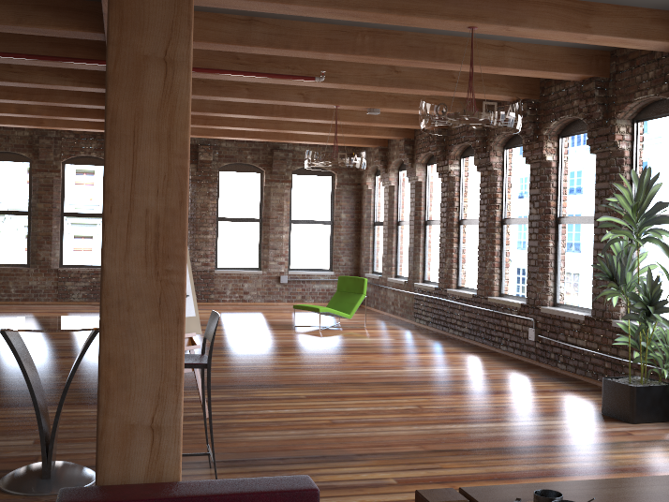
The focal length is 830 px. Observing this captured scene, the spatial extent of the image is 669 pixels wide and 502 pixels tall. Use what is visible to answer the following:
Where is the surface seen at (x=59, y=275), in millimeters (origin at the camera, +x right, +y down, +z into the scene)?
(-5201, 468, 15850)

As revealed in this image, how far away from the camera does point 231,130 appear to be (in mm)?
14675

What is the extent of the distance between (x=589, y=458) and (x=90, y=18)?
5281 millimetres

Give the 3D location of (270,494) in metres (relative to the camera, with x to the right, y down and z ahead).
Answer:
(-0.22, 0.82, 2.82)

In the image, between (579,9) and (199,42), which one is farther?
(199,42)

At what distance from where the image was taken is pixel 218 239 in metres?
16.7

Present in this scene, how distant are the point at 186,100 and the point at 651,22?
16.7 ft

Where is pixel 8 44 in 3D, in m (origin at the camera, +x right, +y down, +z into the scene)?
(-3.22, -2.05, 8.27)

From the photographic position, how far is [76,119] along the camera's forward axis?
12820 mm

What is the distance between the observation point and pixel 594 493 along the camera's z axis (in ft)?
9.92

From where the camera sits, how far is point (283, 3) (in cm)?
597

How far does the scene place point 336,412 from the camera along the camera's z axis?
6.86 metres

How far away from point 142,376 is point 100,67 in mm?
6394

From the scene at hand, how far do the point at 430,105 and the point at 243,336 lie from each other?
6.19m

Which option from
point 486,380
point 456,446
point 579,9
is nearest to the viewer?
point 456,446

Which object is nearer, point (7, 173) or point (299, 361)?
point (299, 361)

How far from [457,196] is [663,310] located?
20.0ft

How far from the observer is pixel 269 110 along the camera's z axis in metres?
11.9

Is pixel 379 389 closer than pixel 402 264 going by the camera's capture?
Yes

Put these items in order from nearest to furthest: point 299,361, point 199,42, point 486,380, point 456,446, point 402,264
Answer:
point 456,446 → point 199,42 → point 486,380 → point 299,361 → point 402,264

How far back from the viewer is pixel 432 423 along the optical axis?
6531 mm

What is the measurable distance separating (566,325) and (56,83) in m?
6.48

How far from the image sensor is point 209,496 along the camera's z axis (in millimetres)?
2768
